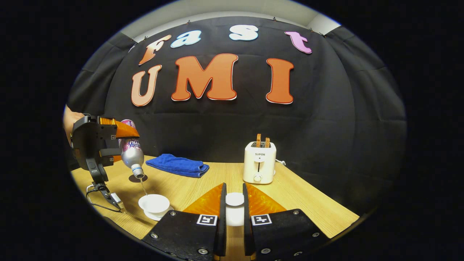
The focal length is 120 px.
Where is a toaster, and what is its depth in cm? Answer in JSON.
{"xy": [260, 155], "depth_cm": 42.6}
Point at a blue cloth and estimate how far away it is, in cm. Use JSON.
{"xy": [181, 166], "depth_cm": 57.0}
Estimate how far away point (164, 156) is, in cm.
68.7
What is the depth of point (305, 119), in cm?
60.9
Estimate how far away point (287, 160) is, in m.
0.700
